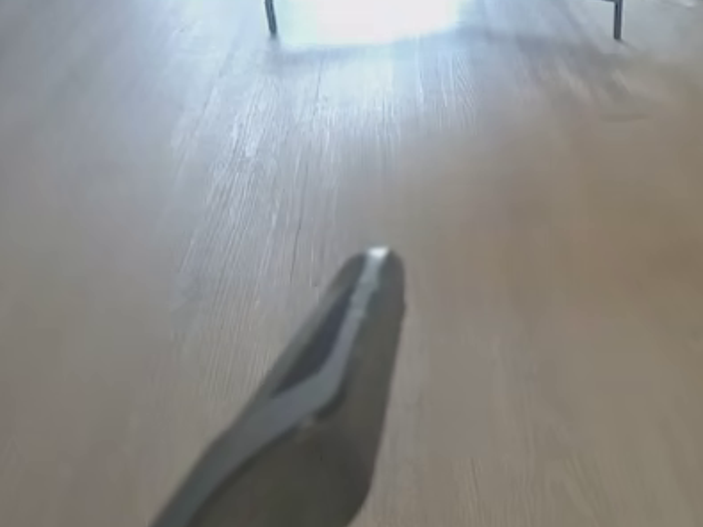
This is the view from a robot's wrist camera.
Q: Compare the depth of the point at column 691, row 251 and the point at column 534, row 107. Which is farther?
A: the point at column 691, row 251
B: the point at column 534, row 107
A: B
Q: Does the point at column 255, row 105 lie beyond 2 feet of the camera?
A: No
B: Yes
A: B
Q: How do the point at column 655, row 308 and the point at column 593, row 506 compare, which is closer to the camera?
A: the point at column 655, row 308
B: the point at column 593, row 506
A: B
